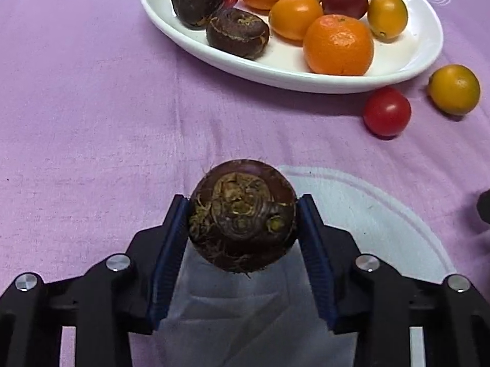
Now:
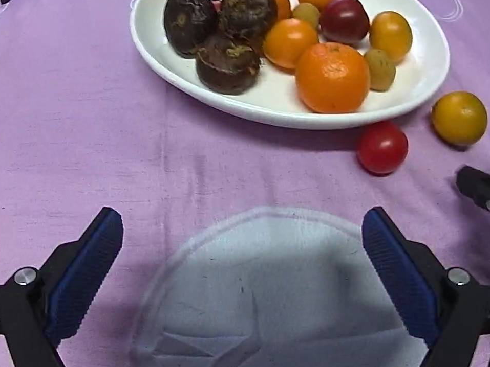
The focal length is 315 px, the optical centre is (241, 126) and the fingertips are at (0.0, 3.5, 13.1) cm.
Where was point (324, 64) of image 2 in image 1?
[333, 32]
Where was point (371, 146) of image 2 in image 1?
[376, 111]
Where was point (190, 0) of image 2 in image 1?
out of view
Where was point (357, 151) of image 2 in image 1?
[364, 115]
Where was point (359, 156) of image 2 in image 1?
[365, 120]
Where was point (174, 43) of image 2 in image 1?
[182, 15]
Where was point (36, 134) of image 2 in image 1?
[39, 104]
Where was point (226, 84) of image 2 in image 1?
[238, 51]
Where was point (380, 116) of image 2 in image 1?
[385, 80]
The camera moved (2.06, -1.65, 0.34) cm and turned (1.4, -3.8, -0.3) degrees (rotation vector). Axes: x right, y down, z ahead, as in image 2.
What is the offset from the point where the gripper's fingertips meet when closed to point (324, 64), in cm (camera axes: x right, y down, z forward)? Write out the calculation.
Match in image 1: (333, 32)
Lens distortion: too large to triangulate
Estimated depth ≈ 17.0 cm
Right of the camera ≈ 4.6 cm
Down from the camera ≈ -3.5 cm
Offset = (right, down, depth) - fingertips = (4.6, -3.5, 17.0) - (0.0, 3.5, 13.1) = (4.6, -7.0, 3.9) cm
Between the fingers? no
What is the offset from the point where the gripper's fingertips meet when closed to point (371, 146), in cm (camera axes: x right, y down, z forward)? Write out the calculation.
Match in image 1: (376, 111)
Lens distortion: too large to triangulate
Estimated depth ≈ 16.5 cm
Right of the camera ≈ 7.2 cm
Down from the camera ≈ 1.1 cm
Offset = (right, down, depth) - fingertips = (7.2, 1.1, 16.5) - (0.0, 3.5, 13.1) = (7.2, -2.4, 3.4) cm
Between the fingers? no
